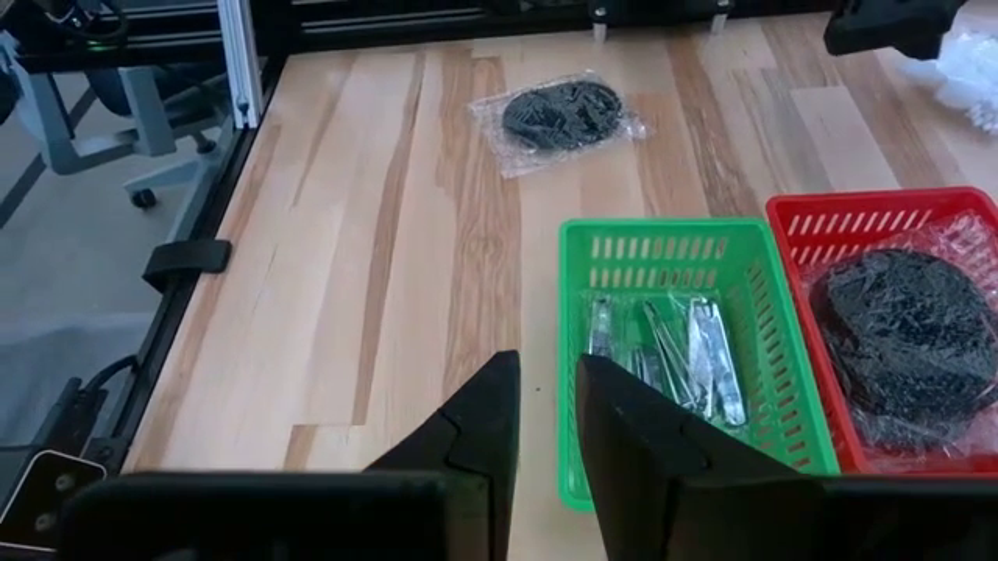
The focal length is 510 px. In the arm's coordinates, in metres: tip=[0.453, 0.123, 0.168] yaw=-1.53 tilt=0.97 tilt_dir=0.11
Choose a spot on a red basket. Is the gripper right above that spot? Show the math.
Red basket: at (914, 318)
Going straight down, the gripper lands at: (554, 522)
Offset right in the picture ≈ 0.187 m
Offset up in the picture ≈ 0.083 m
Picture right, in the arm's axes = (cos(yaw), sin(yaw)) = (cos(-1.53), sin(-1.53)) = (0.041, -0.999)
Picture up, in the arm's axes = (-sin(yaw), cos(yaw)) = (0.999, 0.041)
Move = offset right × picture right + offset up × picture up = 0.187 × (0.041, -0.999) + 0.083 × (0.999, 0.041) = (0.091, -0.183) m
Target = tip + move = (0.453, 0.123) + (0.091, -0.183) = (0.544, -0.060) m
Length of the move = √(0.091² + (-0.183)²) = 0.204 m
Lined up (within 0.02 m)? 0.204 ≥ 0.02, so no
